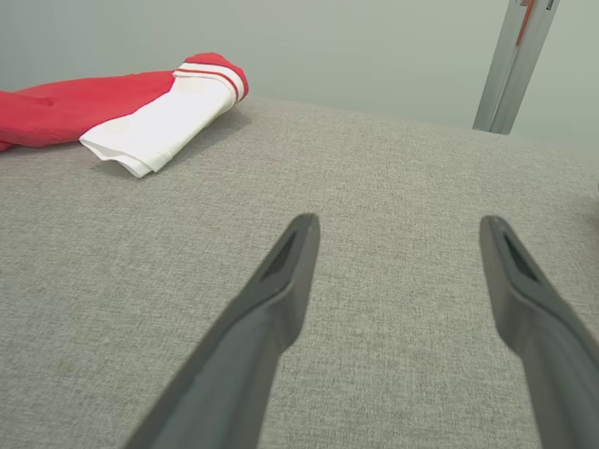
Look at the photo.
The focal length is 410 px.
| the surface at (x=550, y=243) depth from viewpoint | 25.9 cm. |
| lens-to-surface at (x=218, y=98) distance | 35.2 cm. |
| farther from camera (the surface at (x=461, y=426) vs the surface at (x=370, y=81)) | The surface at (x=370, y=81). |
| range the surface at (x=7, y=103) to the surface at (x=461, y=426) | 38.7 cm. |
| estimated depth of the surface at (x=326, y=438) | 17.7 cm. |
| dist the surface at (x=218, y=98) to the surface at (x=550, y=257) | 28.7 cm. |
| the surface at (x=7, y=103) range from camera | 34.8 cm. |
